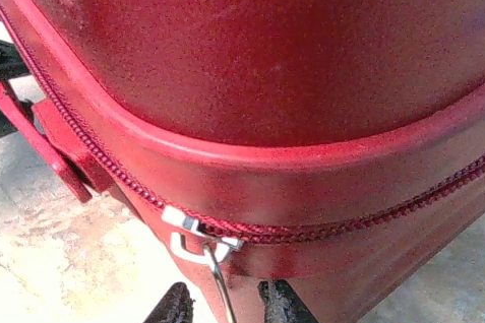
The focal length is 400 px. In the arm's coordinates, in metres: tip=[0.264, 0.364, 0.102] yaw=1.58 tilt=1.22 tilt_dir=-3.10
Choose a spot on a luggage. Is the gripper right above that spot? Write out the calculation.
Luggage: pixel (307, 101)
Where the gripper would land: (228, 300)
Offset right in the picture ≈ 0.017 m
Offset up in the picture ≈ 0.005 m
Picture right, in the arm's axes = (cos(yaw), sin(yaw)) = (cos(1.58), sin(1.58)) = (-0.009, 1.000)
Picture up, in the arm's axes = (-sin(yaw), cos(yaw)) = (-1.000, -0.009)
Move = offset right * picture right + offset up * picture up = 0.017 * (-0.009, 1.000) + 0.005 * (-1.000, -0.009) = (-0.005, 0.017) m
New position = tip + move = (0.264, 0.364) + (-0.005, 0.017) = (0.259, 0.381) m
Length of the move = sqrt((-0.005)^2 + 0.017^2) = 0.018 m
Lined up (within 0.02 m)? 0.018 < 0.02, so yes
